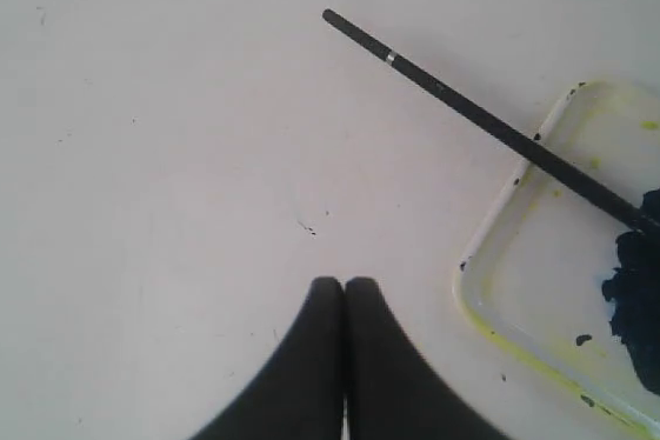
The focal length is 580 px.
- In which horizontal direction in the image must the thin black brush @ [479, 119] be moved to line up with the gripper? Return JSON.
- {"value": "left"}
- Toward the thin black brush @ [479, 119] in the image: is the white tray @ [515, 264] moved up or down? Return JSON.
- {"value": "up"}
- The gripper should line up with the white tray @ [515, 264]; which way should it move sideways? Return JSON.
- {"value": "right"}
